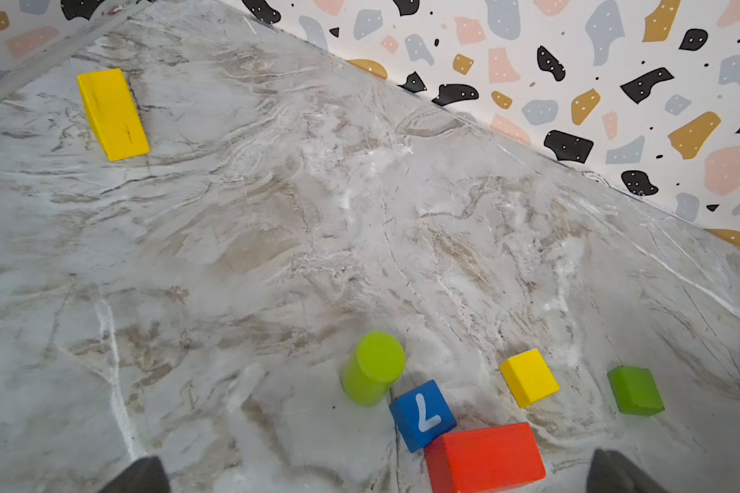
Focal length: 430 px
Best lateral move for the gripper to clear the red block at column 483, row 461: left.
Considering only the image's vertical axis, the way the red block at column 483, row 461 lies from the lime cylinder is down.
